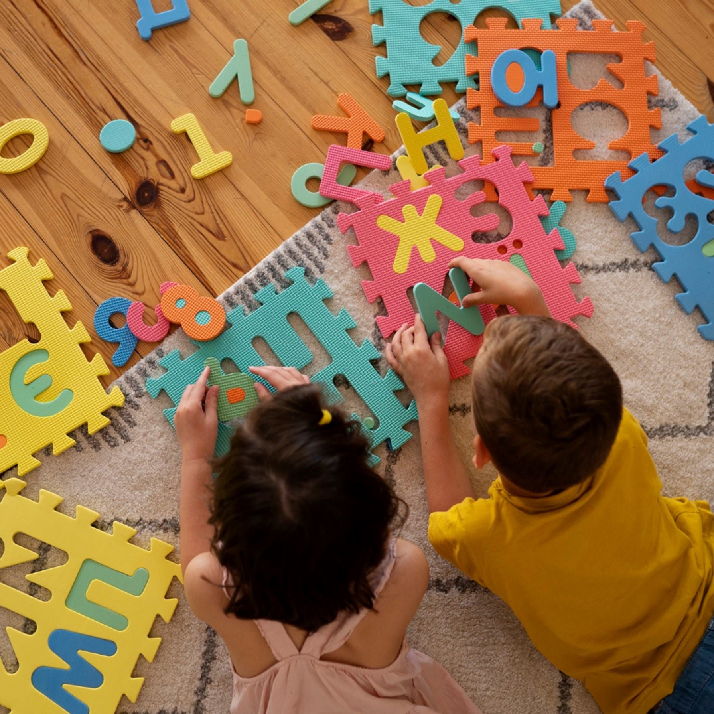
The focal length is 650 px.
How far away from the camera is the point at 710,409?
1063 mm

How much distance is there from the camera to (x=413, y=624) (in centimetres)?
100

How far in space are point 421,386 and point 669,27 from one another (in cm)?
81

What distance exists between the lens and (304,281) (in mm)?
1053

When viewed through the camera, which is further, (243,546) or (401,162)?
(401,162)

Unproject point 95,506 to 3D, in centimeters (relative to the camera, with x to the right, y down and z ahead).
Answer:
(-41, 23, 101)

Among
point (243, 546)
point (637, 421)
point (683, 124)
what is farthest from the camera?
point (683, 124)

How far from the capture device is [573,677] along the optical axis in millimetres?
950

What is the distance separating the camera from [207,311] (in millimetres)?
1034

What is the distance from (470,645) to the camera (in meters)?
1.00

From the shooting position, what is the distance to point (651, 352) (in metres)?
1.07

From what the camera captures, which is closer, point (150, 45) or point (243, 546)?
point (243, 546)

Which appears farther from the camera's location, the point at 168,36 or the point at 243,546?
the point at 168,36

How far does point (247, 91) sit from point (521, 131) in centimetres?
48

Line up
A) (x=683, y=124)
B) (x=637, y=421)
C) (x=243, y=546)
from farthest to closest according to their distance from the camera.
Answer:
1. (x=683, y=124)
2. (x=637, y=421)
3. (x=243, y=546)

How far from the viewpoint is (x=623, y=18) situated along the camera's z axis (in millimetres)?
1179

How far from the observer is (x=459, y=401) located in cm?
105

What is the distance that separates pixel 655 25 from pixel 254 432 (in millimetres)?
1056

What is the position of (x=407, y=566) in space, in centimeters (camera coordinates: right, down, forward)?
(7, 28, 88)

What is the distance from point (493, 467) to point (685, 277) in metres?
0.45

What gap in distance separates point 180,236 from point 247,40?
1.21 ft

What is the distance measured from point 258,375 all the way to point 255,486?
1.23ft

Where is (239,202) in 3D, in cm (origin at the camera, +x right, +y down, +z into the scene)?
(-20, -26, 110)
